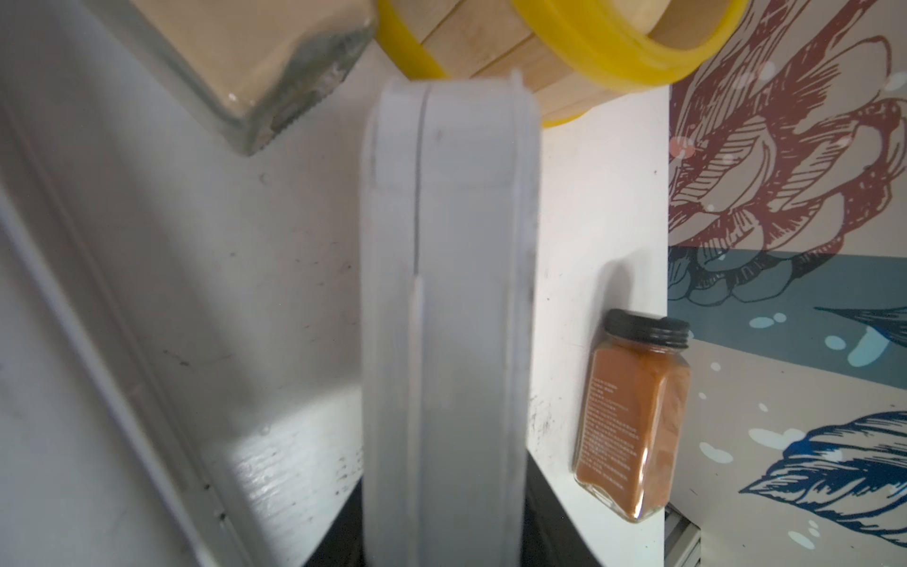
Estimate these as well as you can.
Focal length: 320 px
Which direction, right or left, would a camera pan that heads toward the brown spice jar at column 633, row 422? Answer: right
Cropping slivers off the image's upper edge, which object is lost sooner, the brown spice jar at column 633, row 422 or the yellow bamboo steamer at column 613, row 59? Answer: the yellow bamboo steamer
